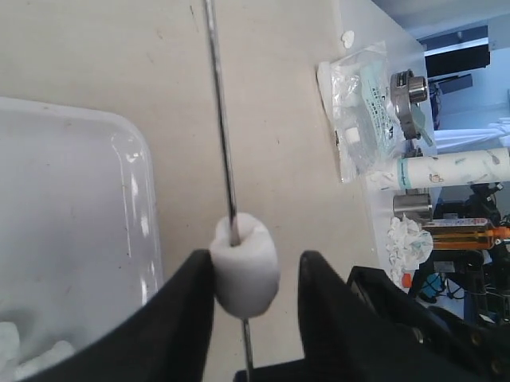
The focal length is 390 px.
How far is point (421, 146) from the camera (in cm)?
123.4
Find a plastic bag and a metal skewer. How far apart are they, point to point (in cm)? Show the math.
Plastic bag: pixel (353, 83), depth ≈ 66.8 cm
Metal skewer: pixel (224, 149), depth ≈ 37.4 cm
Offset in the image plane ≈ 23.6 cm
Depth offset = 66.8 − 37.4 = 29.4 cm
Straight-line distance = √(offset in the image plane² + depth offset²) = √(23.6² + 29.4²) = 37.7 cm
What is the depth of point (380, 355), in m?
0.07
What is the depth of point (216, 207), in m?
0.35
